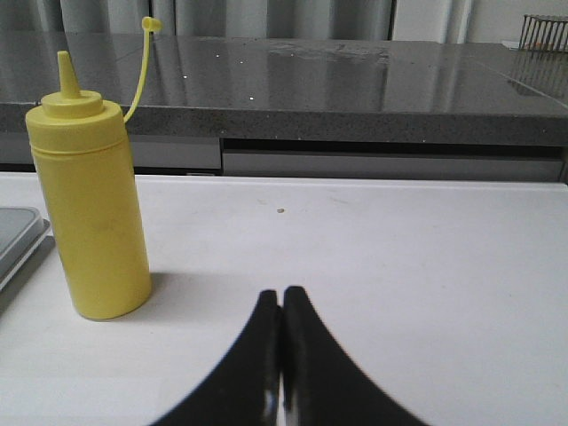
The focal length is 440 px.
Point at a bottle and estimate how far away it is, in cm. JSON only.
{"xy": [80, 144], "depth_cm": 28.4}
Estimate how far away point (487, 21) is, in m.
1.052
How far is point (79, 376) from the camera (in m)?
0.306
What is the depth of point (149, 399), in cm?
29.1
